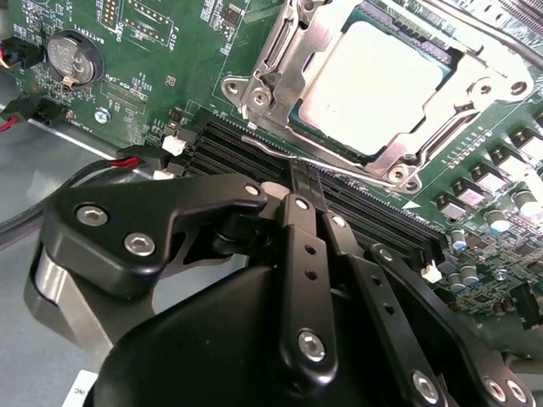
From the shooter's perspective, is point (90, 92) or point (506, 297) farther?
point (506, 297)

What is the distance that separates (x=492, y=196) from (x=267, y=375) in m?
0.142

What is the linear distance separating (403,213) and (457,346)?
94 millimetres

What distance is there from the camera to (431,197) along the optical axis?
161 mm

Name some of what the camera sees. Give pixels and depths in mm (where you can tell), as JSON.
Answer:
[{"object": "thin silvery cpu cover", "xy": [280, 59], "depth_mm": 125}, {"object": "thin wire locking lever", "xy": [321, 163]}, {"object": "round silver coin battery", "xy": [70, 55], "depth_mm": 139}]

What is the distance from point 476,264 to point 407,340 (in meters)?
0.140

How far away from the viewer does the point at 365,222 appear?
0.578ft

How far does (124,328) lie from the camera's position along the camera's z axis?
2.55 inches

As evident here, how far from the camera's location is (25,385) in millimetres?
105

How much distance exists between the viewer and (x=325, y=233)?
0.118 meters

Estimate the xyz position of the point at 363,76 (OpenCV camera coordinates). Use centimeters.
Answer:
(3.4, -4.5, 12.1)

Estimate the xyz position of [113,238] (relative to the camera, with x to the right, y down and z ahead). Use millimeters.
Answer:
(-33, 8, 71)

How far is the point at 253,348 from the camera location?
0.218 ft

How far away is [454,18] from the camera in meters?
0.109

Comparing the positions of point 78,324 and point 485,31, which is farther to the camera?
point 485,31

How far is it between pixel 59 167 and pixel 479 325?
263 mm

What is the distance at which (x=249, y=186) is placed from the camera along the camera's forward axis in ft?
0.379
